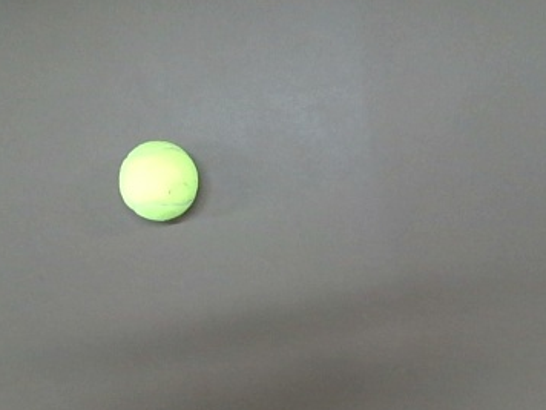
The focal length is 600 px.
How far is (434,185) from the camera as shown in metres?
0.564

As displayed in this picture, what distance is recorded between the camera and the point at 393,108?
563mm

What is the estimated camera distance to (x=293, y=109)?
563 mm

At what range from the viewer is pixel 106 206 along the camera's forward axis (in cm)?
56.2

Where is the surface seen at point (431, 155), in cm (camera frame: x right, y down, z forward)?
(14.8, -4.5, 56.4)

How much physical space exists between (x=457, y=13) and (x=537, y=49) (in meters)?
0.081

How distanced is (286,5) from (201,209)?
0.204 meters

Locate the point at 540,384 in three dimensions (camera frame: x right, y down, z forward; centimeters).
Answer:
(26.0, 17.5, 56.8)

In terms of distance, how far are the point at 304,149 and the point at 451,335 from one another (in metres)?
0.227

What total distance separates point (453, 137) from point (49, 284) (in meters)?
0.407

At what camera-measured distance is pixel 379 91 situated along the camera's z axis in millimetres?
563

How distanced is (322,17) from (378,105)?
95 mm

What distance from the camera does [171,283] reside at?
564mm

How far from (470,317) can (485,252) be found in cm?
6.3

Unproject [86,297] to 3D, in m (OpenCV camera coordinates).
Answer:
(-0.180, 0.089, 0.564)

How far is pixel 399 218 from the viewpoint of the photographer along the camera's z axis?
22.23 inches

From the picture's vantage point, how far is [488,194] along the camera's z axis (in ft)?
1.851

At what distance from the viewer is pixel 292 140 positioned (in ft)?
1.847
